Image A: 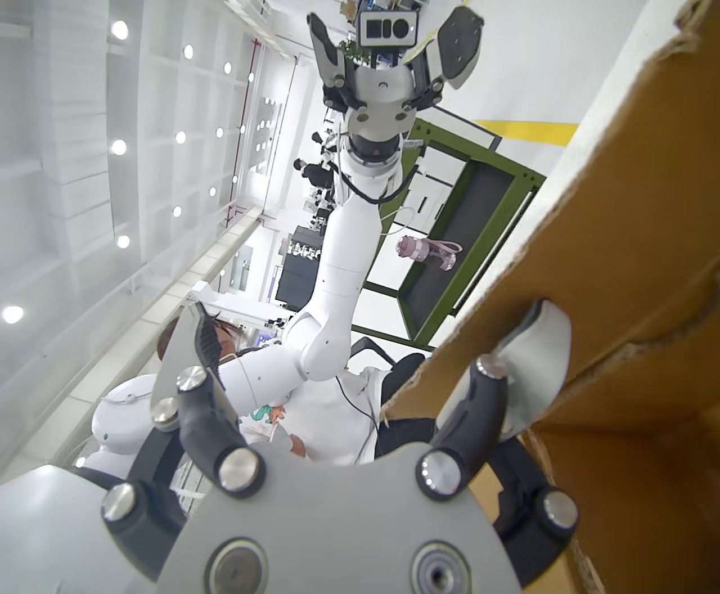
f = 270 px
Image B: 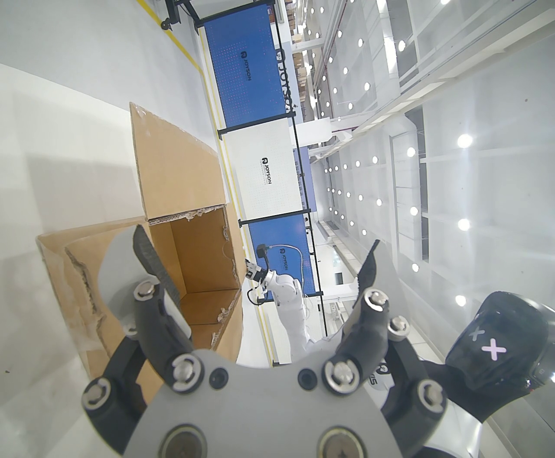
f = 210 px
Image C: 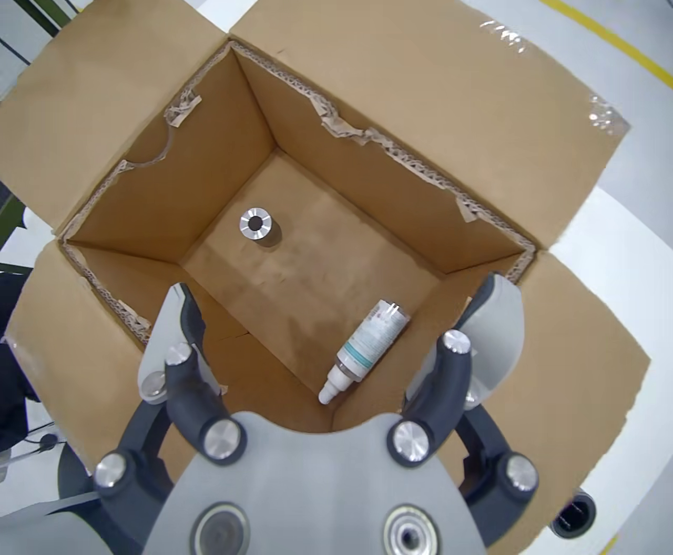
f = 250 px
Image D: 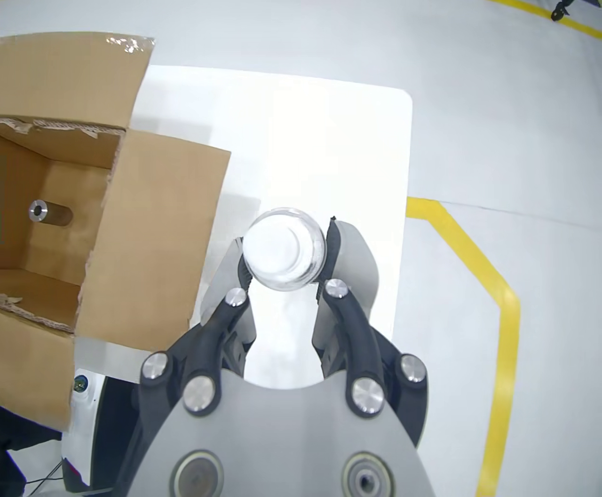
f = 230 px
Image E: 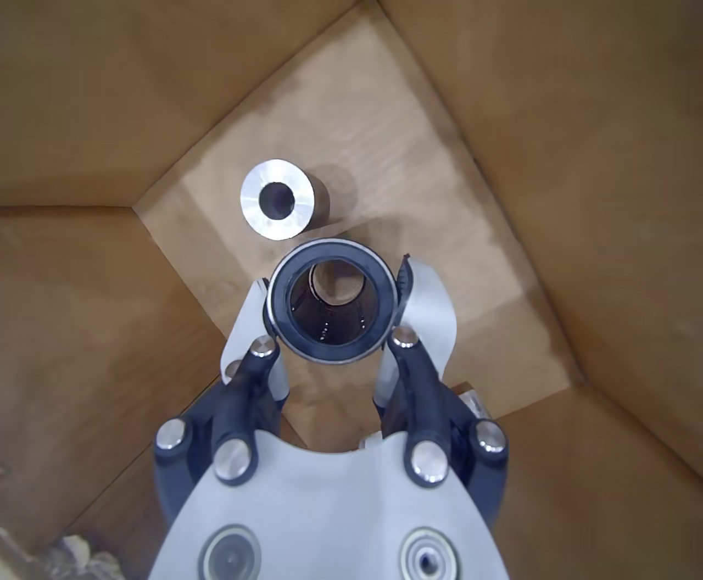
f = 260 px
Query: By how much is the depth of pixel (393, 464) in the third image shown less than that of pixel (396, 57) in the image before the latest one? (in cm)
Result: 104.5cm.
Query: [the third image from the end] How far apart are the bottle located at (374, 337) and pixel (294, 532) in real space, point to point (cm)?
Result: 24.0cm.
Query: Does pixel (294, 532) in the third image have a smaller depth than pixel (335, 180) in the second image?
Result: Yes.
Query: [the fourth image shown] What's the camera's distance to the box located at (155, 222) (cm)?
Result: 23.5cm.
